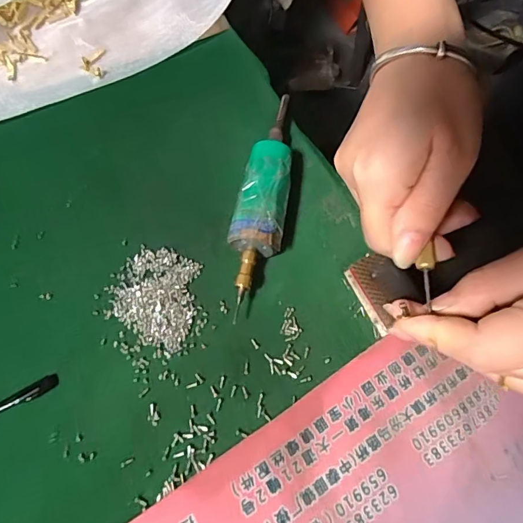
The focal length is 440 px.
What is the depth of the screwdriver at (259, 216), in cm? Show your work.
Edges: (282, 96), (238, 310)
True span across the view ~ 12.9 cm
Span in pixels = sqrt((282 - 238)**2 + (310 - 96)**2) = 218 px
Distance = focal length * true span / span in pixels = 440 * 12.9 / 218 = 26.0 cm
